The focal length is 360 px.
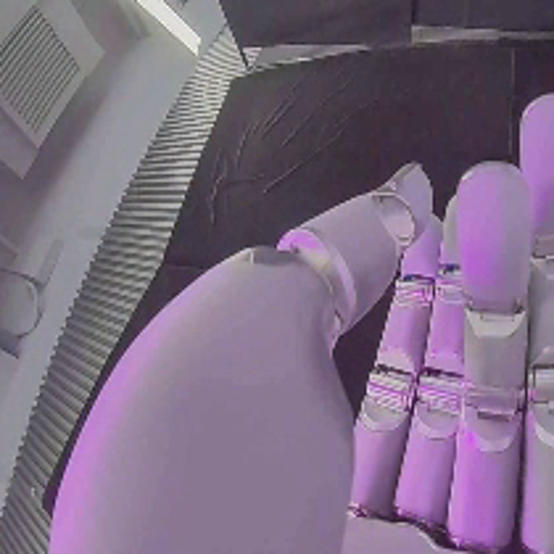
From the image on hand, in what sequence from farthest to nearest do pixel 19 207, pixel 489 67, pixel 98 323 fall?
pixel 19 207 → pixel 98 323 → pixel 489 67

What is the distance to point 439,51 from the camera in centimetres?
104.4

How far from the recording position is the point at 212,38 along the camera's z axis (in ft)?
6.426

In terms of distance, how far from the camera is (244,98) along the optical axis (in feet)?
4.528

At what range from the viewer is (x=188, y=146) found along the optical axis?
1461mm

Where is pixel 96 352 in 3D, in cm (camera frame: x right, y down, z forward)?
(-62.0, 19.4, 113.6)

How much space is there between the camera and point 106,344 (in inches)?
44.46

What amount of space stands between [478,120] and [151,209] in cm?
116.0

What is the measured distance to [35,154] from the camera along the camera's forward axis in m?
1.609

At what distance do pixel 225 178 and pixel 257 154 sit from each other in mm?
125

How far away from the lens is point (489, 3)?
0.944 m

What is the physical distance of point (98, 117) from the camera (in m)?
1.805

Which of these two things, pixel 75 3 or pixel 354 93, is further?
pixel 75 3

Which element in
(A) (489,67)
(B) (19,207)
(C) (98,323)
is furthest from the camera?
(B) (19,207)

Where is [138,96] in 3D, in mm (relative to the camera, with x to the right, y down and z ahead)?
(-773, -798, 1838)

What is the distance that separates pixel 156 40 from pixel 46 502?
6.882 feet

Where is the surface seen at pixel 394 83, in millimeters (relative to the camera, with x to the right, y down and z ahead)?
(367, -510, 1059)

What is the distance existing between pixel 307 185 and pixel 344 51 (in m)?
0.547

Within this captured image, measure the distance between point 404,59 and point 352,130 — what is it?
0.317m

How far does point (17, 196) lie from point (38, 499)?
1203 mm

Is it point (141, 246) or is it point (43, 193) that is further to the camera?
point (43, 193)

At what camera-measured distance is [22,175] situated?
1.567 meters

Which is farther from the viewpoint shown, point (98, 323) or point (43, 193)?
point (43, 193)
